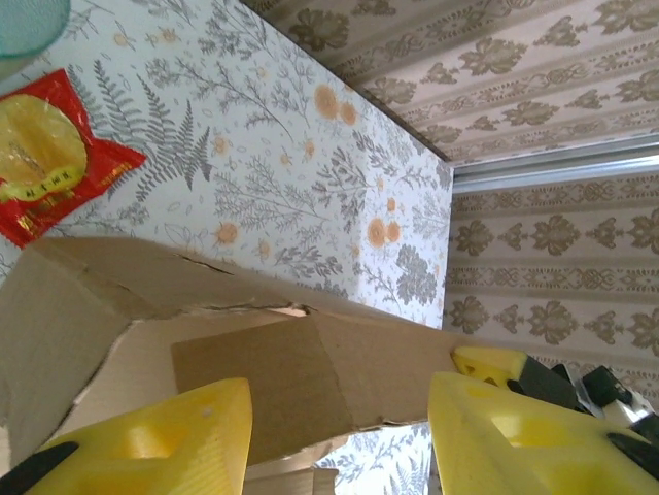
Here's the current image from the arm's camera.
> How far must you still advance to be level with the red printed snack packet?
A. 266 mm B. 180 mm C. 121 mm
B.
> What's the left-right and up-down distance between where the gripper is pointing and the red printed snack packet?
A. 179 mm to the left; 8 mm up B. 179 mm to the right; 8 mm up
A.
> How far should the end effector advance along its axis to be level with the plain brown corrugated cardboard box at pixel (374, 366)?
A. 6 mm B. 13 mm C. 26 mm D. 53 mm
D.
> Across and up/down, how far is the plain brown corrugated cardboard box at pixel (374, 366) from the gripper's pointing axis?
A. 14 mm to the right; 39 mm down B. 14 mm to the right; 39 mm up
A.
